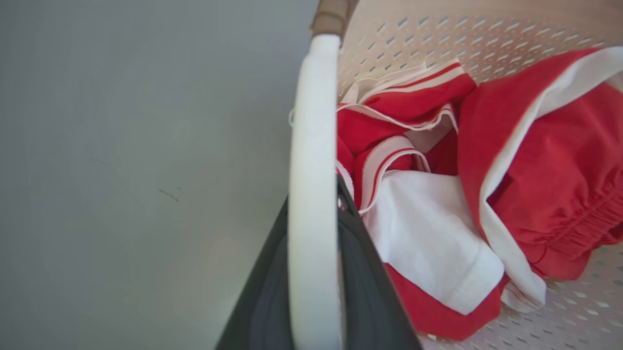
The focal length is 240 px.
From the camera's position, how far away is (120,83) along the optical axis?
0.222 meters
